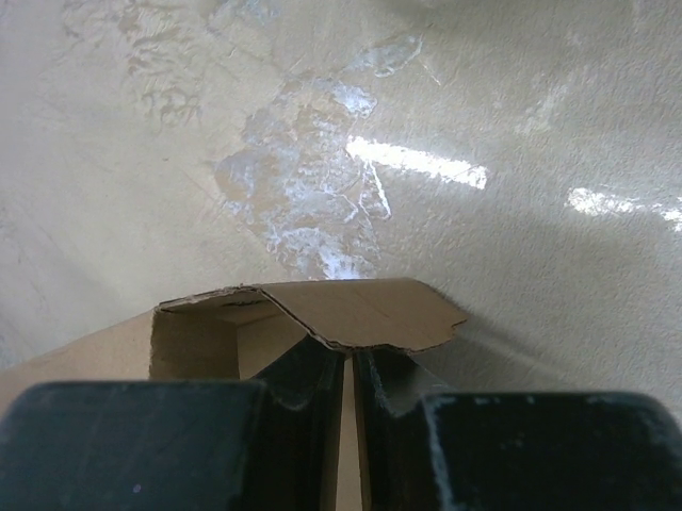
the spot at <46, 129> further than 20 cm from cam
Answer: Yep
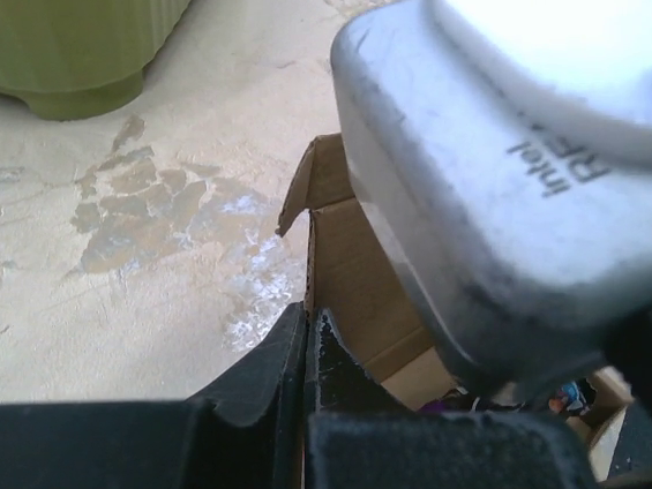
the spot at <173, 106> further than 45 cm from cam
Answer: Nope
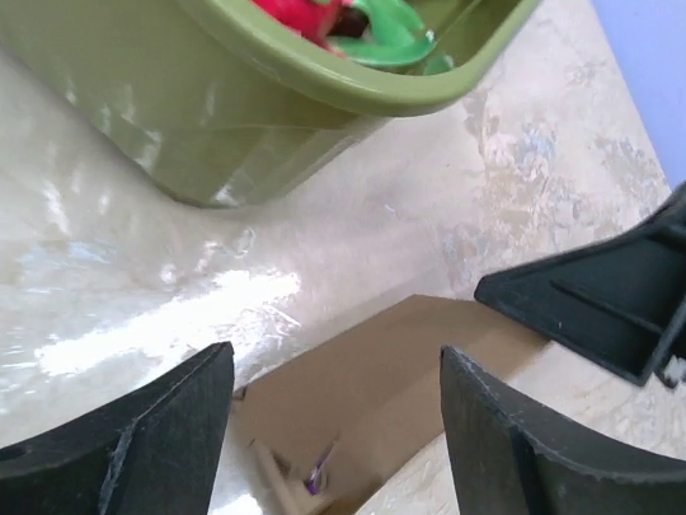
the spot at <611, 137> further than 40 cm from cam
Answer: Yep
